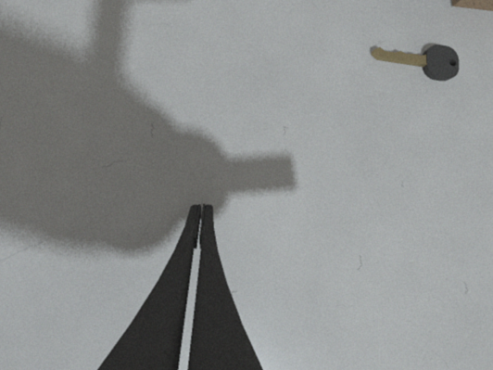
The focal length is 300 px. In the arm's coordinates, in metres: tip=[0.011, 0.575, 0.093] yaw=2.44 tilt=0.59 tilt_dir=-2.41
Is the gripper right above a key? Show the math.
Key: pixel (430, 61)
Going straight down, the gripper lands at: (202, 208)
Offset right in the picture ≈ 0.117 m
Offset up in the picture ≈ 0.075 m
Picture right, in the arm's axes = (cos(yaw), sin(yaw)) = (cos(2.44), sin(2.44)) = (-0.764, 0.645)
Picture up, in the arm's axes = (-sin(yaw), cos(yaw)) = (-0.645, -0.764)
Move = offset right × picture right + offset up × picture up = 0.117 × (-0.764, 0.645) + 0.075 × (-0.645, -0.764) = (-0.138, 0.018) m
Target = tip + move = (0.011, 0.575) + (-0.138, 0.018) = (-0.127, 0.593) m
Distance to move = √((-0.138)² + 0.018²) = 0.139 m
Lined up (within 0.02 m)? 0.139 ≥ 0.02, so no
